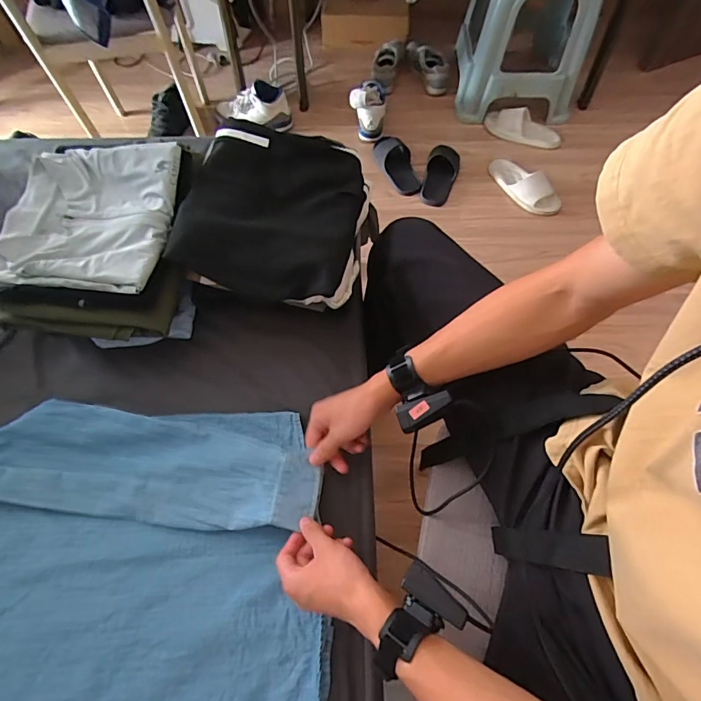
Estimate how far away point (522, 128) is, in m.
1.447
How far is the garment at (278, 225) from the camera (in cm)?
64.3
